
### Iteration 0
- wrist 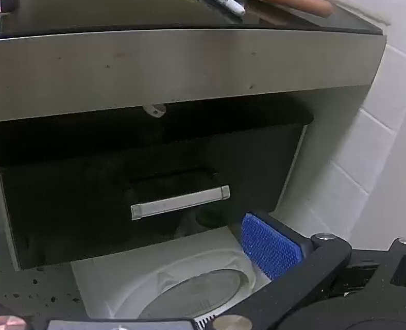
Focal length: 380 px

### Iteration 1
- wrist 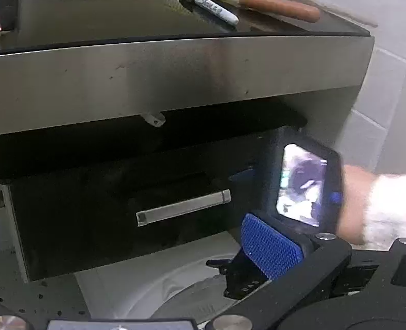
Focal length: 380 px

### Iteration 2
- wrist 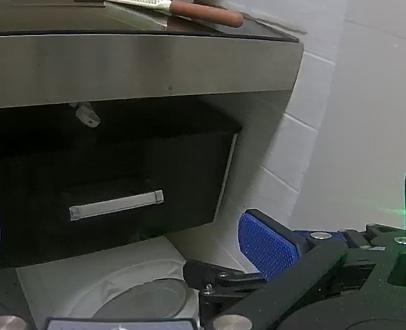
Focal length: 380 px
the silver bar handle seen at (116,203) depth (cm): 52
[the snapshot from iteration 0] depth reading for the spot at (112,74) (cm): 29
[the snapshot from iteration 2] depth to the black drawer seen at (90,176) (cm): 50
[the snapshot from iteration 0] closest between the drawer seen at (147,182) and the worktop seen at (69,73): worktop
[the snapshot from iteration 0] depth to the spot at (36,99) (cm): 27
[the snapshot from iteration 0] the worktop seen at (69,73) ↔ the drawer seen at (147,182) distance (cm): 23
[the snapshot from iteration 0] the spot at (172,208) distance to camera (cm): 50
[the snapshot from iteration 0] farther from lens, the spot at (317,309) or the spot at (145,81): spot at (145,81)
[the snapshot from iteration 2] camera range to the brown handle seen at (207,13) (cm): 45
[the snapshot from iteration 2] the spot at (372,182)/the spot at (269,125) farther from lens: spot at (269,125)
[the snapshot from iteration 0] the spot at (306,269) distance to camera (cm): 9
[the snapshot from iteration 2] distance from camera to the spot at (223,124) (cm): 64
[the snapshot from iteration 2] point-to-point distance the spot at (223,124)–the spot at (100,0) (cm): 28
